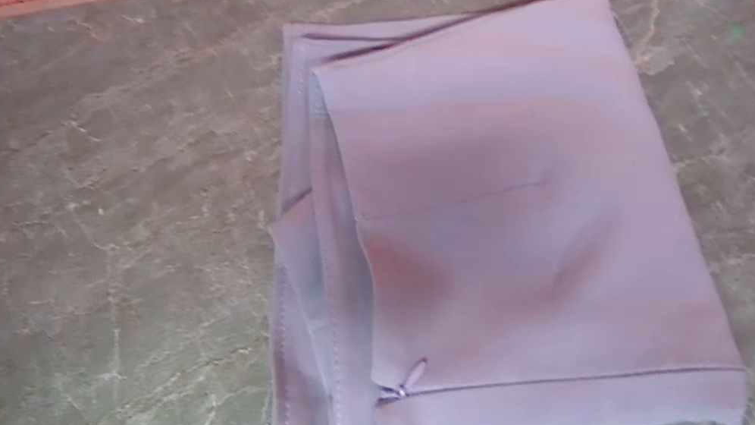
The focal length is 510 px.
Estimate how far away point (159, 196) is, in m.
0.29
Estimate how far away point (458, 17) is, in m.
0.33
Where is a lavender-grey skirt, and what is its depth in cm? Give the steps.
Location: (504, 237)
Edges: (274, 257), (686, 209)
Size in pixels = √((686 - 274)² + (257 - 209)²) = 415 px
Physical size ≈ 20.1 cm
Distance = focal length × physical size / size in pixels = 510 × 20.1 / 415 = 24.7 cm
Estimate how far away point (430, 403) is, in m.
0.22
